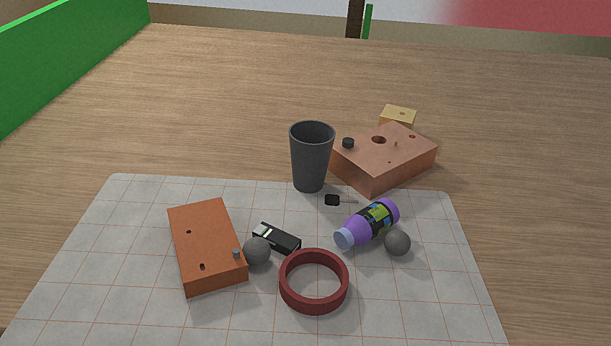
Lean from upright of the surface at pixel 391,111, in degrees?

90

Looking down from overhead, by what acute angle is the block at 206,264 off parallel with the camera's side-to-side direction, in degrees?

67

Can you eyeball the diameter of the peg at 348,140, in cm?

2.1

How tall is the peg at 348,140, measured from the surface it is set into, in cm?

1.1

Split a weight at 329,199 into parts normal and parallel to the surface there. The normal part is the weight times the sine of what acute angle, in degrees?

89

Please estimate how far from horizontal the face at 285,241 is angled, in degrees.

0

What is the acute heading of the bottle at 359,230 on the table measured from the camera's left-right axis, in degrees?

40

